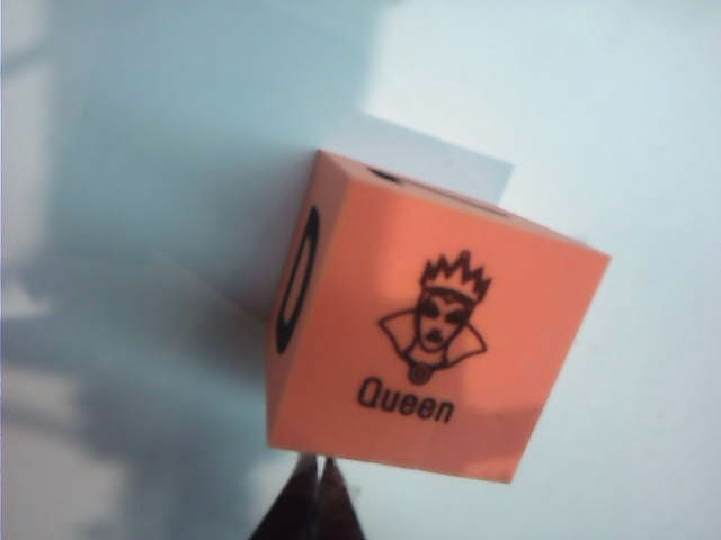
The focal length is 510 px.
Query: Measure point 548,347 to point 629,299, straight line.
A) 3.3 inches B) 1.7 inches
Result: A
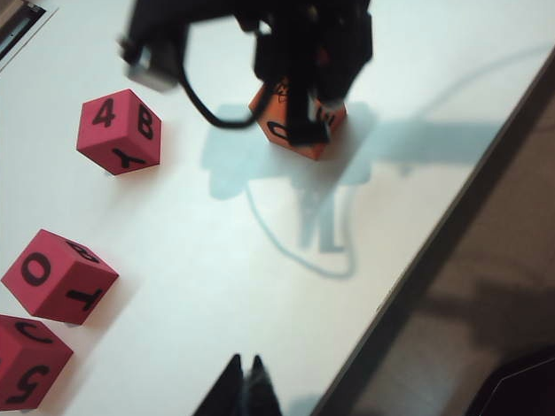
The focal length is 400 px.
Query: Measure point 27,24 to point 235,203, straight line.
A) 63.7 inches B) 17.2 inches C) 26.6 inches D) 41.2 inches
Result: B
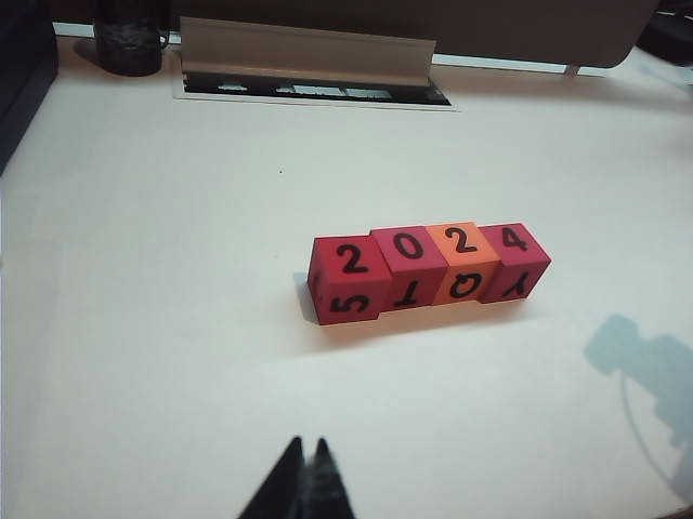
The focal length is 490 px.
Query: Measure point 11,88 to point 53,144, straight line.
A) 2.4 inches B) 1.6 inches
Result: A
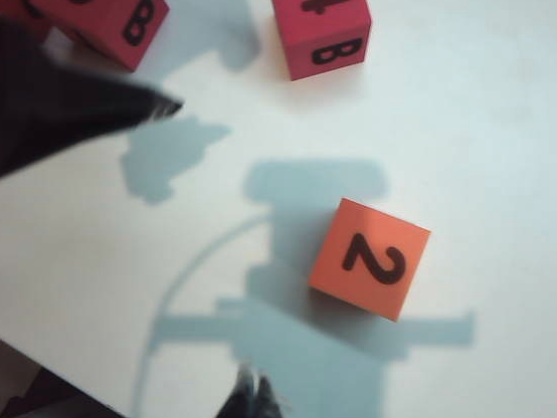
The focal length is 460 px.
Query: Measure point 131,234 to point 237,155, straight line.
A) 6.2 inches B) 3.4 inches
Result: B
